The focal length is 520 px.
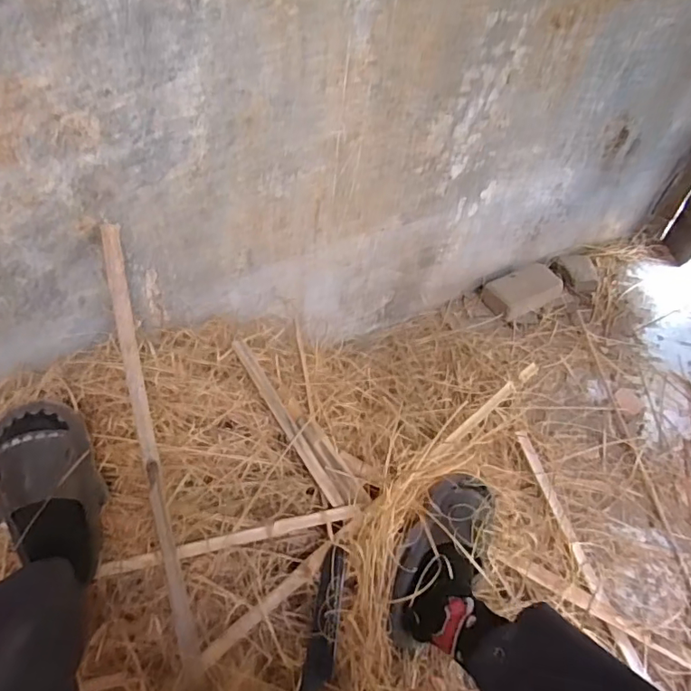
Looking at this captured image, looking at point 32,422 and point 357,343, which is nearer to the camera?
point 32,422

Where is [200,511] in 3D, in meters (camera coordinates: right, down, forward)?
(-0.233, 0.267, 0.828)

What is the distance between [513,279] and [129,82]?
1042 mm

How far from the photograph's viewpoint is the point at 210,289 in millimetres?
918

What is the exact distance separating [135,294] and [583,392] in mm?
991

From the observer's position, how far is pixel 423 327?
129.6 cm

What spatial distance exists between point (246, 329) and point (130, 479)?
33.4cm

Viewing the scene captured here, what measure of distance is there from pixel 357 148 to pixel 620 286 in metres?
0.97

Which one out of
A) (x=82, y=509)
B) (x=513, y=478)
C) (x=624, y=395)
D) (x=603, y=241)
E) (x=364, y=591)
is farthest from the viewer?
(x=603, y=241)

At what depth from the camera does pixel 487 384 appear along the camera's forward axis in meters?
1.17

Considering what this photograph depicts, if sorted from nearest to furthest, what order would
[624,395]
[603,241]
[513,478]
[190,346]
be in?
[190,346]
[513,478]
[624,395]
[603,241]

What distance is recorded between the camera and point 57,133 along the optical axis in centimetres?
62.4

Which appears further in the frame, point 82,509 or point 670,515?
point 670,515

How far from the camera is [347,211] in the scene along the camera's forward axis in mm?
954

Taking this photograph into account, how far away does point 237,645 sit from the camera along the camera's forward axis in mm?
738

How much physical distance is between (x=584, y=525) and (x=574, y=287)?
68.2cm

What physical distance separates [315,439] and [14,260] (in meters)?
0.53

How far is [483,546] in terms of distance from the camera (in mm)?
794

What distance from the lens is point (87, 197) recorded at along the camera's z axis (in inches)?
27.45

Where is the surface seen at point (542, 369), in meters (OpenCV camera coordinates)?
(0.474, 0.058, 1.242)

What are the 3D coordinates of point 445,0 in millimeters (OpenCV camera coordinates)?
(146, -503, 751)

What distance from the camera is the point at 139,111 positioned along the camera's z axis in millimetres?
656

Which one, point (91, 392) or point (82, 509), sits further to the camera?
point (91, 392)
